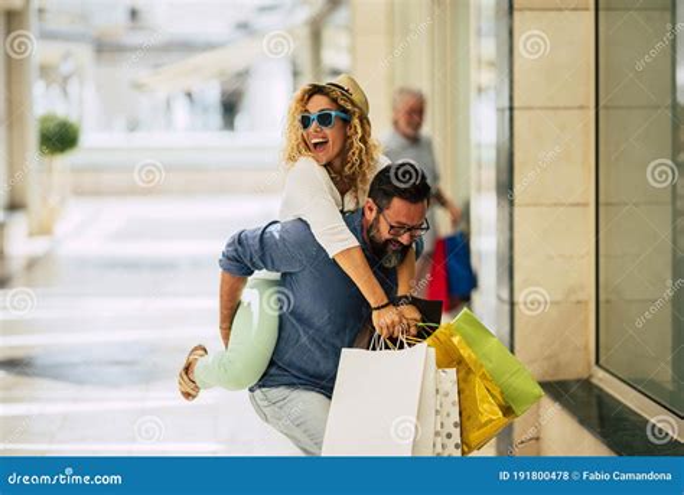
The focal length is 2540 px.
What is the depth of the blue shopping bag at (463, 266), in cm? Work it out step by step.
Edges: (457, 231), (464, 302)
Physical size ≈ 40.0 cm
Apparent size = √((464 − 457)² + (302 − 231)²) = 71 px
Depth = focal length × physical size / apparent size = 2540 × 40.0 / 71 = 1431.0 cm
